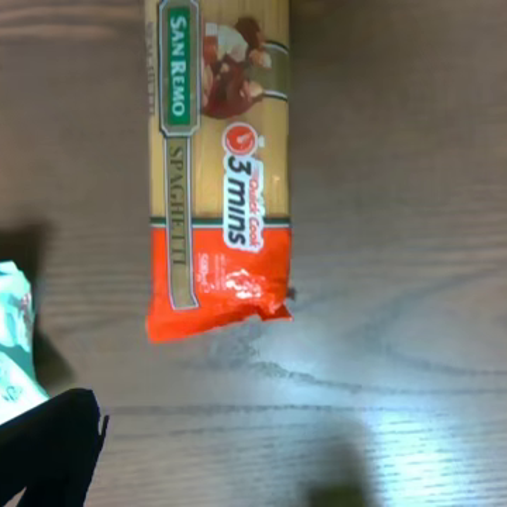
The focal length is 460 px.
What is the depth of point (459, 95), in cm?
29.8
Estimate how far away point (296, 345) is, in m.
0.310
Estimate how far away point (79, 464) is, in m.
0.089
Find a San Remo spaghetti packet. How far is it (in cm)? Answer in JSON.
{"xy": [218, 40], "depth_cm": 25.9}
